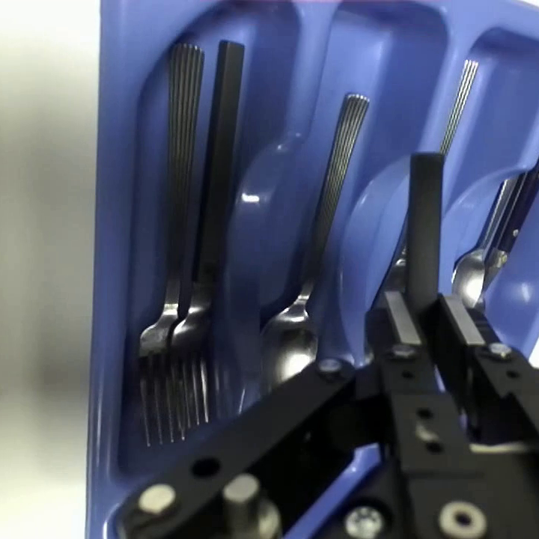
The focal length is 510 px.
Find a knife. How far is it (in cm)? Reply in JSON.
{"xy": [424, 224], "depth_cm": 16.2}
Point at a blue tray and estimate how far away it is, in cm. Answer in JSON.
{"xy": [111, 224], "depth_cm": 19.3}
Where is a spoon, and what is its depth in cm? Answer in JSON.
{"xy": [290, 344], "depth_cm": 29.0}
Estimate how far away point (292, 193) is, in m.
0.264
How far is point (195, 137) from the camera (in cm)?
22.8
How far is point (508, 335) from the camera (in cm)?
35.0
